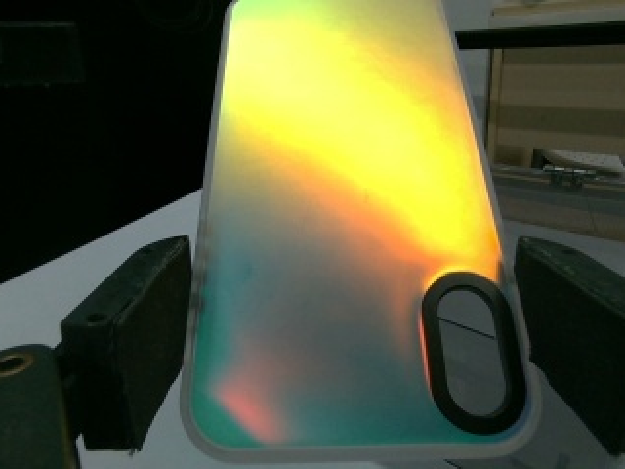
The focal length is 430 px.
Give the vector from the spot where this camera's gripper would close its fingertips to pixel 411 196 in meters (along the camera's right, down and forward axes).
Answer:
(0.017, -0.017, 0.000)

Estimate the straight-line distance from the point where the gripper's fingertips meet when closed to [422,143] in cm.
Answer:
4.2

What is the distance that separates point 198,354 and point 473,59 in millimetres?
1456

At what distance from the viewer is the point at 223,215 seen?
0.110 m

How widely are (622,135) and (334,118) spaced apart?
4.652 feet

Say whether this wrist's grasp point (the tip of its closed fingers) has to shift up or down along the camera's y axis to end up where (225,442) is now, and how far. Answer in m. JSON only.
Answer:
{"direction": "down", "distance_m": 0.036}

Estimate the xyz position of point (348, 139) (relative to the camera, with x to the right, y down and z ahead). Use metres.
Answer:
(0.011, -0.028, 0.125)

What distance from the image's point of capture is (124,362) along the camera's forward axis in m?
0.067

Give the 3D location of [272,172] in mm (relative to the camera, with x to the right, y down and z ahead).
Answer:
(-11, -17, 118)

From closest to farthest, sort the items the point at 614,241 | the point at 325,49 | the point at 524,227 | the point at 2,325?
the point at 325,49 < the point at 614,241 < the point at 524,227 < the point at 2,325

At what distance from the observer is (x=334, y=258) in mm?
102

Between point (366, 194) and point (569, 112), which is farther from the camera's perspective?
point (569, 112)

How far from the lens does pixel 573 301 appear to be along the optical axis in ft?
0.257

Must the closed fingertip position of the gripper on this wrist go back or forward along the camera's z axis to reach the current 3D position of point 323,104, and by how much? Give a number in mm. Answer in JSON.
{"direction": "forward", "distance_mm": 22}

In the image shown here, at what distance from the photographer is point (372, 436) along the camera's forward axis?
86mm

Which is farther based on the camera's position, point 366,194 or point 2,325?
point 2,325

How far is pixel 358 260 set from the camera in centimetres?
10.1

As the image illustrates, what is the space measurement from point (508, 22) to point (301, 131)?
132.4cm

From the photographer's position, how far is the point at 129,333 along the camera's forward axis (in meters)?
0.069

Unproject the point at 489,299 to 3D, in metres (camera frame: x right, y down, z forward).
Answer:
(0.040, 0.015, 0.096)

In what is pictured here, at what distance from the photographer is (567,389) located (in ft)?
0.267

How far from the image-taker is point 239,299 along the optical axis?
0.315 feet

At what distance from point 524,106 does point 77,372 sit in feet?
4.916

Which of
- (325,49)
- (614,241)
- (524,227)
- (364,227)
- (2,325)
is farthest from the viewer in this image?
(2,325)

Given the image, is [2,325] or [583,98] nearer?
[2,325]

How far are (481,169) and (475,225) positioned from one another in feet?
0.069

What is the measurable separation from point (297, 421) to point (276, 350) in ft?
0.049
